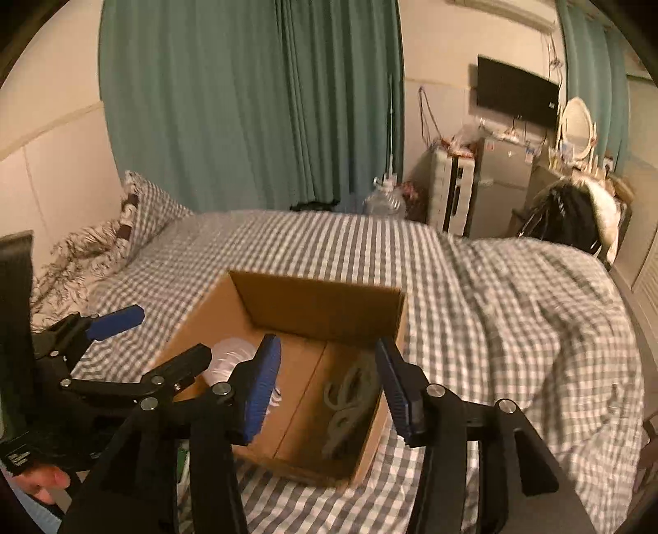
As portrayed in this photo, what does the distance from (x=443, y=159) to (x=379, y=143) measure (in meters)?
0.69

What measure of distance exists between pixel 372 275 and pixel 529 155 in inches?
65.92

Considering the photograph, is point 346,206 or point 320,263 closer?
point 320,263

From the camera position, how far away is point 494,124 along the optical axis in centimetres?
137.7

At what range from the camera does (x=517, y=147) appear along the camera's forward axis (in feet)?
3.82

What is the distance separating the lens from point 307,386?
0.29m

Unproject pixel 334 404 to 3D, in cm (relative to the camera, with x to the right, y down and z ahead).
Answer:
(0.6, 14.7, 26.2)

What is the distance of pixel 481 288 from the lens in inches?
14.59

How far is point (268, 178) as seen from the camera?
1.72 meters

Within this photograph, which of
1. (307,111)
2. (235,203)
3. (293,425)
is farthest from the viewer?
(307,111)

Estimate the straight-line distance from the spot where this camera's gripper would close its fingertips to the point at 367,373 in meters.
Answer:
0.18

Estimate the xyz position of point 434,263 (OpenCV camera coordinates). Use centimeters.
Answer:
(19.3, -2.2, 43.7)

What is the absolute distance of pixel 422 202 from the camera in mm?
1734

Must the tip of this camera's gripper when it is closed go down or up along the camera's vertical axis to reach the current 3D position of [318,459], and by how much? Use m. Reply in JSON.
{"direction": "down", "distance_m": 0.158}

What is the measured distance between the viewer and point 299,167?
2.11m

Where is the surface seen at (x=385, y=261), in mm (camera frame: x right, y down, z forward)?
(102, -25, 450)

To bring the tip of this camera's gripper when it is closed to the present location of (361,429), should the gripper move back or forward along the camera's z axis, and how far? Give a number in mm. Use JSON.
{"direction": "forward", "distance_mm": 106}

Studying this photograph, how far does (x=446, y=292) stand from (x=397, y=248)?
135 millimetres

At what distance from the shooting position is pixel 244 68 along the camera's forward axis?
44.30 inches

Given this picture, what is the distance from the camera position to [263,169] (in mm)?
1628

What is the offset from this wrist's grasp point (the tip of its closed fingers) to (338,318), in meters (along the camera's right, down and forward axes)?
(0.010, 0.015, 0.170)

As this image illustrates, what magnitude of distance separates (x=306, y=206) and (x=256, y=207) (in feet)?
2.28

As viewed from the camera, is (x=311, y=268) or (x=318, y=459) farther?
(x=311, y=268)

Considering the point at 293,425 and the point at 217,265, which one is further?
the point at 217,265

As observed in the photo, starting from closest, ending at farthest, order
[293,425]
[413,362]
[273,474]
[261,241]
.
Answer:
1. [273,474]
2. [293,425]
3. [413,362]
4. [261,241]

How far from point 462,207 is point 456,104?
2.747 ft

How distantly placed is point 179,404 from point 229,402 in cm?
1.8
